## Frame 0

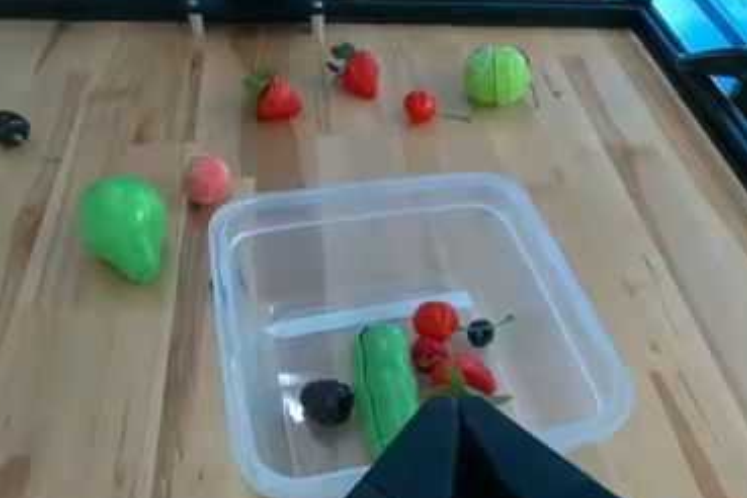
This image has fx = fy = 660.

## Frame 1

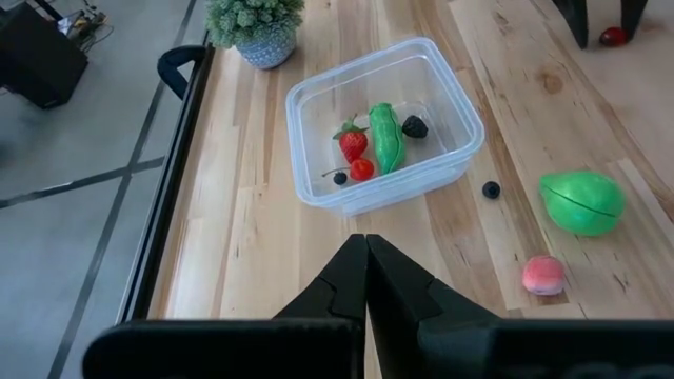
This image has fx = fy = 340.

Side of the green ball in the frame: right.
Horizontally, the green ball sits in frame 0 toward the right.
